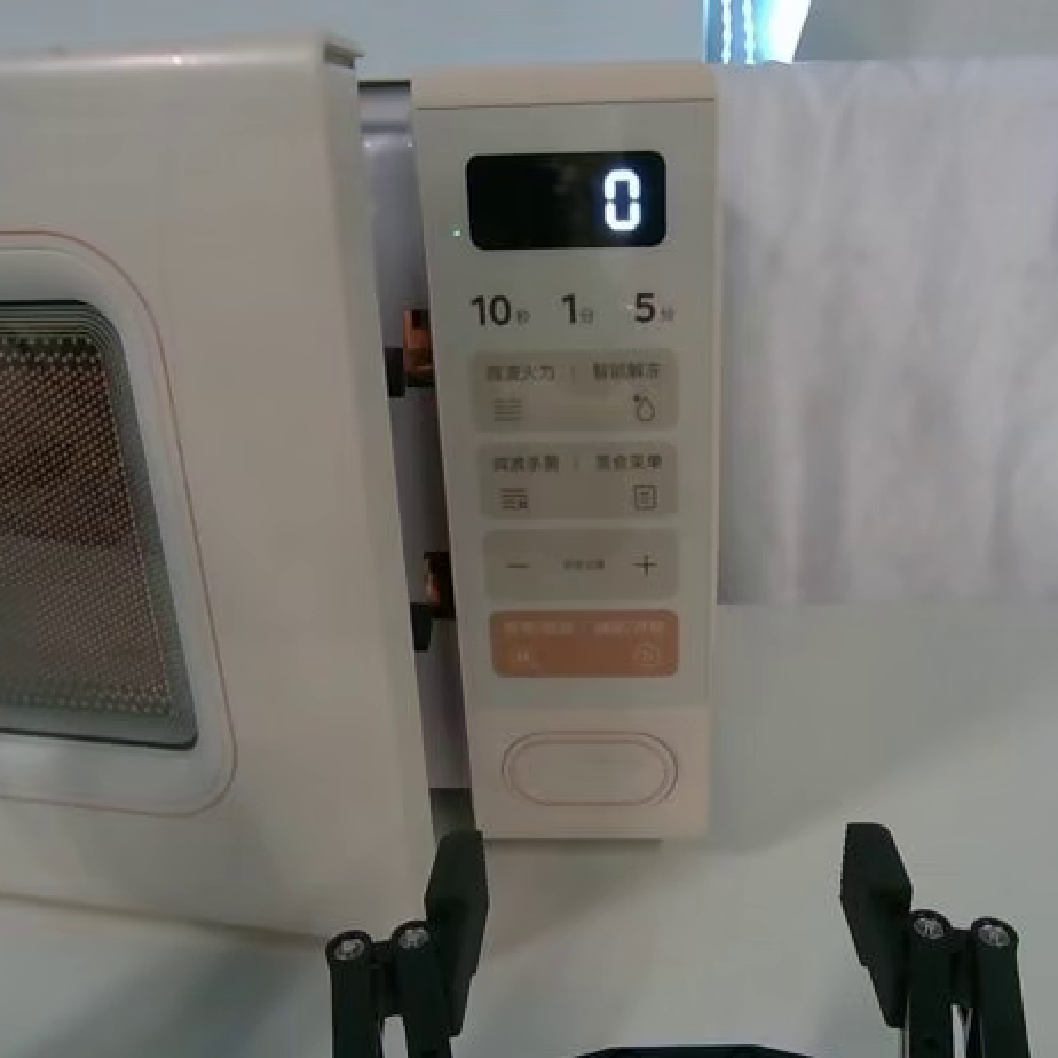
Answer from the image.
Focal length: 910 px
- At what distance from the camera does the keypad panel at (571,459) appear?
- 26.0 cm
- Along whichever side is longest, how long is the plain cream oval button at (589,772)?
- 5.7 cm
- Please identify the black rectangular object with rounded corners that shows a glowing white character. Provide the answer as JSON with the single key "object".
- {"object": "digital display"}
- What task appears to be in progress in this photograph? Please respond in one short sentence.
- A gripper appears to be operating a microwave oven, whose door is ajar.
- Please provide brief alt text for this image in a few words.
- Gripper facing a cream microwave oven
